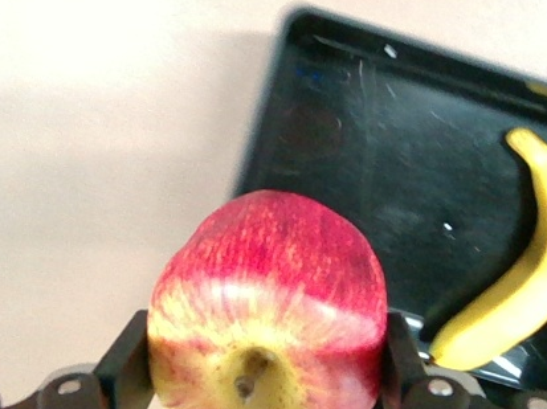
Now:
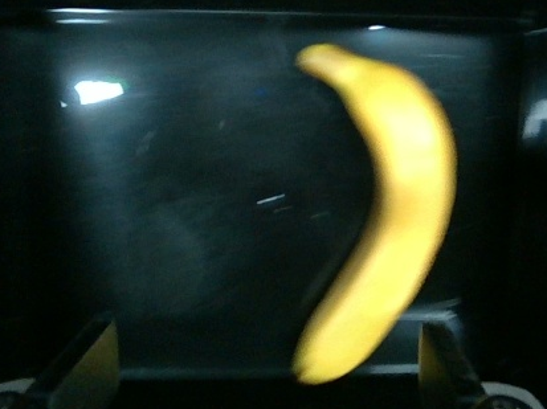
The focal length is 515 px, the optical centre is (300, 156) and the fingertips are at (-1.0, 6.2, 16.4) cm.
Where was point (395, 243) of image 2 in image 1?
[537, 287]
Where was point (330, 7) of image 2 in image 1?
[541, 102]
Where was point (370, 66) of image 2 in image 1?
out of view
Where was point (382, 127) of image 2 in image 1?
out of view
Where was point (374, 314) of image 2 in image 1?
[507, 334]
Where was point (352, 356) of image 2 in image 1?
[478, 359]
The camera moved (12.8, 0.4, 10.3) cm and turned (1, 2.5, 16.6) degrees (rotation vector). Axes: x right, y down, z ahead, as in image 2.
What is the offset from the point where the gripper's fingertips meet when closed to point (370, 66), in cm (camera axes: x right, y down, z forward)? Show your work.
Match in image 1: out of view, so can't triangulate
Estimated depth: about 26.8 cm
Right of the camera = (x - centre x) * depth / focal length = (370 - 300) * 26.8 / 515 = 3.6 cm
Down from the camera = (y - centre y) * depth / focal length = (66 - 156) * 26.8 / 515 = -4.7 cm
Offset = (right, down, depth) - fingertips = (3.6, -4.7, 26.8) - (-1.0, 6.2, 16.4) = (4.6, -10.9, 10.4) cm
Between the fingers? no
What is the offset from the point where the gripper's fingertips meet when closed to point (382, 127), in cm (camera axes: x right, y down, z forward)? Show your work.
Match in image 1: out of view, so can't triangulate
Estimated depth: about 26.0 cm
Right of the camera = (x - centre x) * depth / focal length = (382 - 300) * 26.0 / 515 = 4.1 cm
Down from the camera = (y - centre y) * depth / focal length = (127 - 156) * 26.0 / 515 = -1.5 cm
Offset = (right, down, depth) - fingertips = (4.1, -1.5, 26.0) - (-1.0, 6.2, 16.4) = (5.1, -7.7, 9.6) cm
Between the fingers? no
